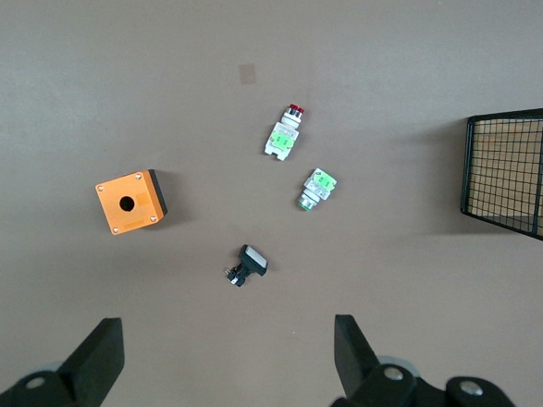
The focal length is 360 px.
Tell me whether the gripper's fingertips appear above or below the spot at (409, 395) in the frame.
Above.
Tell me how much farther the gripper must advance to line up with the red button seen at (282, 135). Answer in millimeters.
385 mm.
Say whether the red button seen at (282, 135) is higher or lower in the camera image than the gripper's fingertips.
Higher.
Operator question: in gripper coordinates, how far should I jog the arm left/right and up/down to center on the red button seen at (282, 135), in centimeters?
5.3 cm right, then 10.9 cm up.
